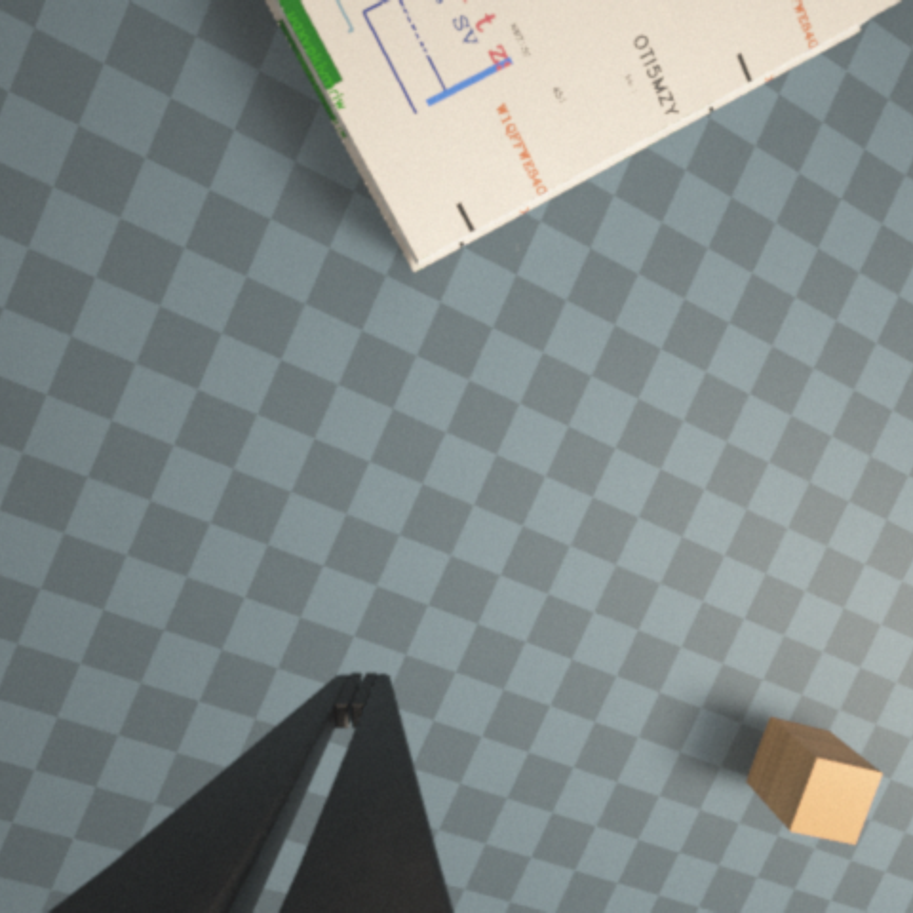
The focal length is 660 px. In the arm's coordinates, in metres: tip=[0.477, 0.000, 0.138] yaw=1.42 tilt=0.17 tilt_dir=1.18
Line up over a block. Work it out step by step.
Block: at (813, 780)
Where the gripper would land: (368, 542)
Gap right in the picture: about 0.169 m
Gap up in the picture: about -0.097 m
Picture right, in the arm's axes = (cos(yaw), sin(yaw)) = (cos(1.42), sin(1.42)) = (0.150, 0.989)
Picture up, in the arm's axes = (-sin(yaw), cos(yaw)) = (-0.989, 0.150)
Move = gap right * picture right + gap up * picture up = 0.169 * (0.150, 0.989) + (-0.097) * (-0.989, 0.150) = (0.121, 0.153) m
Target = tip + move = (0.477, 0.000) + (0.121, 0.153) = (0.598, 0.153) m
Length of the move = sqrt(0.121^2 + 0.153^2) = 0.195 m
Lined up to begin with (within 0.02 m)? 0.195 >= 0.02, so no
